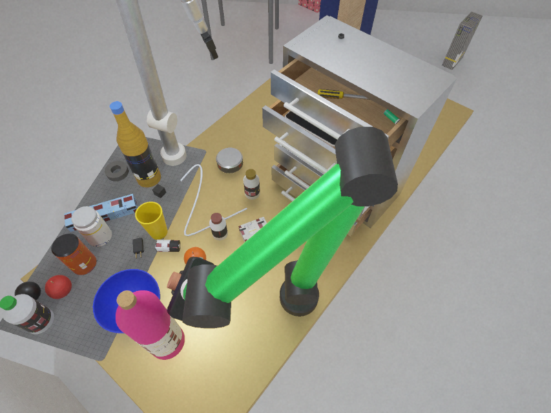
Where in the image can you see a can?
[229, 160]

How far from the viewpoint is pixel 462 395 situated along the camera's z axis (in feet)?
4.648

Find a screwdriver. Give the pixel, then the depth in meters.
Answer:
(337, 94), 0.878 meters

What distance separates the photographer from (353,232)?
1.068 meters

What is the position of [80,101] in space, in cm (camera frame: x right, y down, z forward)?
(-115.9, -62.3, 226.2)

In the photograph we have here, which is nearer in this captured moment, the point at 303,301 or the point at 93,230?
the point at 303,301

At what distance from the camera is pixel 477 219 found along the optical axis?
5.999 feet

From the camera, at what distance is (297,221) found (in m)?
0.546

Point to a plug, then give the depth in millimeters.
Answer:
(138, 246), 1058 millimeters

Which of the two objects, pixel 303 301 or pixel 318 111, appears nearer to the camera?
pixel 318 111

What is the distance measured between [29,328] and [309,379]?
96.5 centimetres

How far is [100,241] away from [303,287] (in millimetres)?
586

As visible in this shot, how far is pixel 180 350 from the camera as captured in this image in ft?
3.025

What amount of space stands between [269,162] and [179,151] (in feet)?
0.957

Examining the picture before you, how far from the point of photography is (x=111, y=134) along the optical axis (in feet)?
6.954

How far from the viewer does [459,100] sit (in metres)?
2.272

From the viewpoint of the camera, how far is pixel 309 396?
4.636 feet

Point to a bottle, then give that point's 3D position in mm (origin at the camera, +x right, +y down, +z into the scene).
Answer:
[135, 149], at (-383, -157, 1041)

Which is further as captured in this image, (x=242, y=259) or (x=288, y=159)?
(x=288, y=159)

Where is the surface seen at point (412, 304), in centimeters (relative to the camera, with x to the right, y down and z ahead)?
(57.8, 41.3, 160.2)

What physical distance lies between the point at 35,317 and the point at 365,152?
855 mm
